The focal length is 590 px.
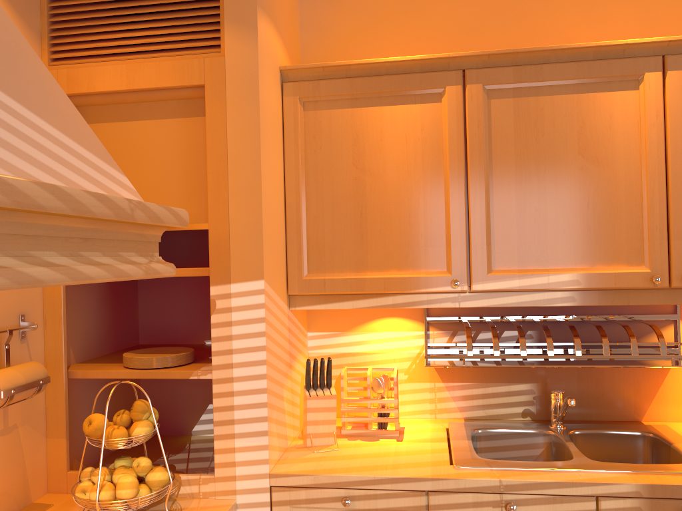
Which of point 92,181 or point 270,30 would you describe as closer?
point 92,181

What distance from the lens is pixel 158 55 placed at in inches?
70.3

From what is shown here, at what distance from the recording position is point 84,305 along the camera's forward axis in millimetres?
2025

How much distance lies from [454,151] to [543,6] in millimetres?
752

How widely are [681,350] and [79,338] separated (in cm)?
210

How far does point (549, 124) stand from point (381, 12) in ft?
2.71

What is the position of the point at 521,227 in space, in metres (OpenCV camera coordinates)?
(0.57, -0.09, 1.87)

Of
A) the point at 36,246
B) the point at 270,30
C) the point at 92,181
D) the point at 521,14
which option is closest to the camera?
the point at 36,246

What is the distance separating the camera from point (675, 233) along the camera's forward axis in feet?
5.89

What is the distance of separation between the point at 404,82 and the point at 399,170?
282 millimetres

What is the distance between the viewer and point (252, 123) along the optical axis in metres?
1.71

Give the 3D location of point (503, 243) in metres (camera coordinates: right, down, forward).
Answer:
(0.52, -0.04, 1.88)

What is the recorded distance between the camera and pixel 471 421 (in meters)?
2.18

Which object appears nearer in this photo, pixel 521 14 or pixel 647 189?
pixel 647 189

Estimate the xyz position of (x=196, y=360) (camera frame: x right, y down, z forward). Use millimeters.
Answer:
(-482, 350, 1973)

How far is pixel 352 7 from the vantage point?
89.7 inches

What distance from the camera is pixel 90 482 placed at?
5.10 feet

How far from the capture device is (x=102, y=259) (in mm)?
928

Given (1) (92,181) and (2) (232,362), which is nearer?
(1) (92,181)

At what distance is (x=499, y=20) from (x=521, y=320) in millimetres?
1115

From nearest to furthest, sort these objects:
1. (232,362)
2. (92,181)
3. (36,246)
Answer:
1. (36,246)
2. (92,181)
3. (232,362)

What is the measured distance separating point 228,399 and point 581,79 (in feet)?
4.77

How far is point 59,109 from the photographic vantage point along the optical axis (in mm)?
988
